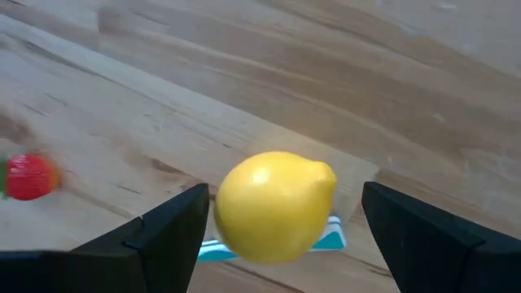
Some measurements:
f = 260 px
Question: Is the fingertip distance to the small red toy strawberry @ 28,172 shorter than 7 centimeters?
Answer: no

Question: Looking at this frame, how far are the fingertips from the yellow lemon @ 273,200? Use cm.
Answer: The fingertips are 1.7 centimeters from the yellow lemon @ 273,200.

